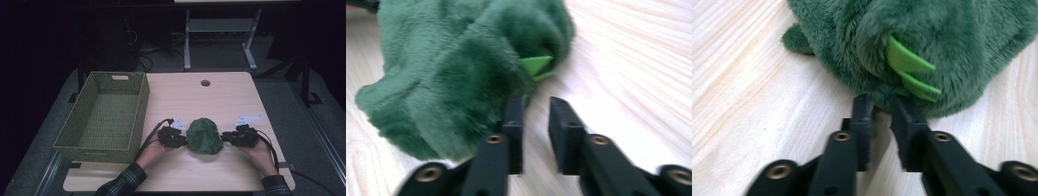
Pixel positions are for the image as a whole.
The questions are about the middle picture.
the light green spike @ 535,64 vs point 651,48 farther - Point 651,48.
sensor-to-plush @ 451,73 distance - 4 inches.
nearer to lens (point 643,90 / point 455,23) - Point 455,23.
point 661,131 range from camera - 5 inches.
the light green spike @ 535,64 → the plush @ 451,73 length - 2 inches.
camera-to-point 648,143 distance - 5 inches.
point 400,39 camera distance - 5 inches.
